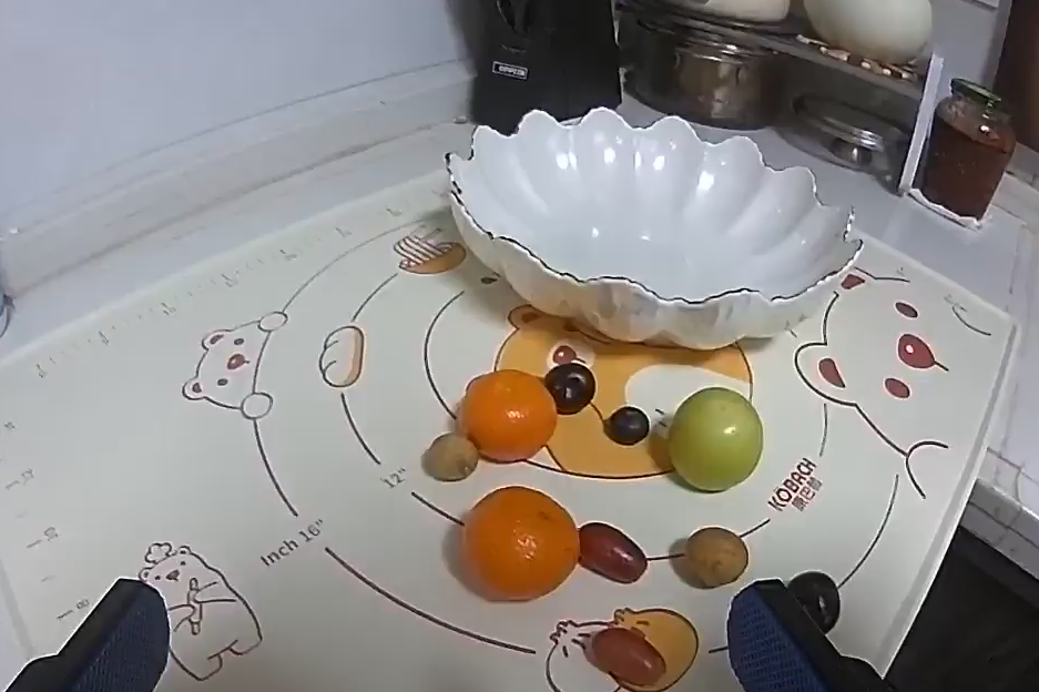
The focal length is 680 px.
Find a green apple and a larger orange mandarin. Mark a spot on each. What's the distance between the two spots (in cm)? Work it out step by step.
Green apple: at (717, 430), depth: about 29.8 cm
Larger orange mandarin: at (520, 540), depth: about 25.6 cm
Difference across the image: about 10.4 cm
Depth difference = 29.8 - 25.6 = 4.2 cm
Distance = sqrt(difference across the image^2 + depth difference^2) = sqrt(10.4^2 + 4.2^2) = 11.2 cm
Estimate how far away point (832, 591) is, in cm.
25.0
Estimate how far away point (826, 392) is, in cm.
37.2
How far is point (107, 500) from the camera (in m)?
0.313
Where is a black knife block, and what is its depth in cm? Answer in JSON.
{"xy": [563, 64], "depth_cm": 62.1}
